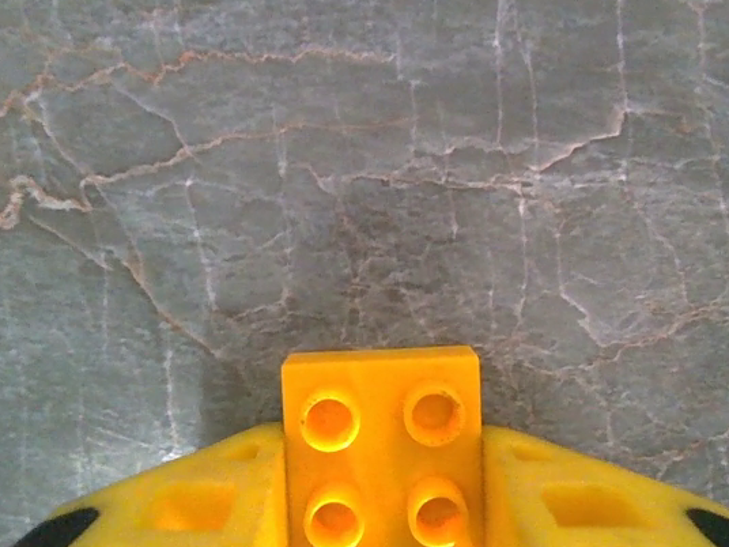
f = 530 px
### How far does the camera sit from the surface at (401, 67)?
Approximately 0.090 m.

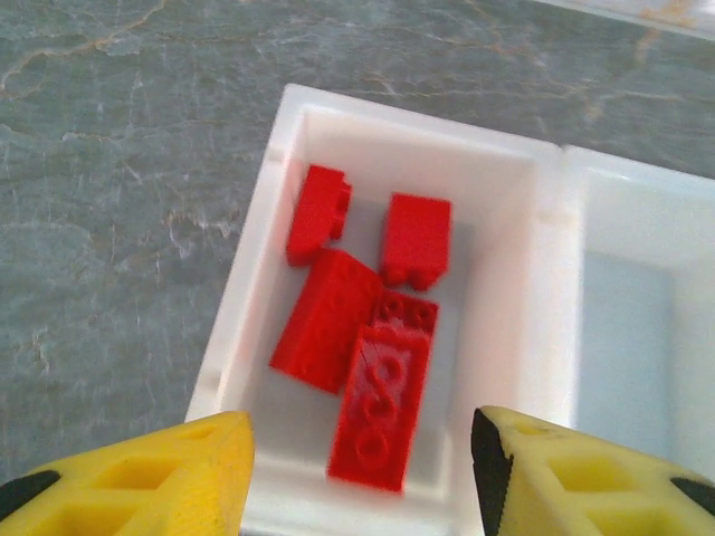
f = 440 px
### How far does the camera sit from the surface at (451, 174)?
Approximately 0.207 m.

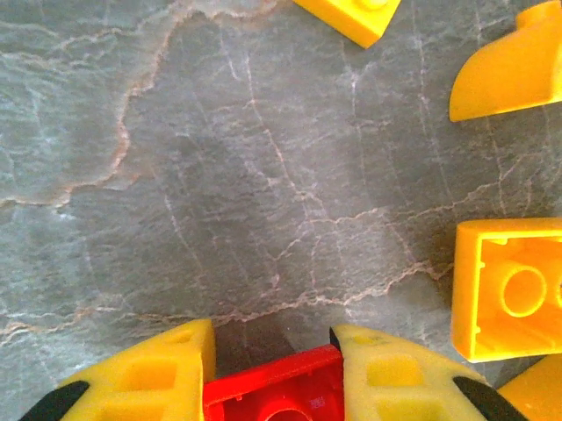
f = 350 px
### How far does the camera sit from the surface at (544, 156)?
Approximately 0.104 m.

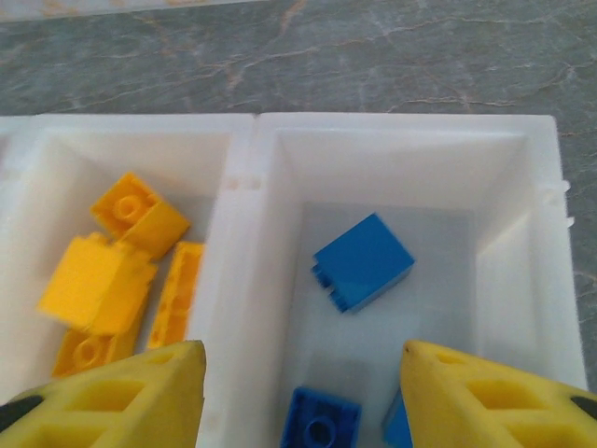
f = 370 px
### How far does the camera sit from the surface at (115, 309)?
Approximately 0.179 m.

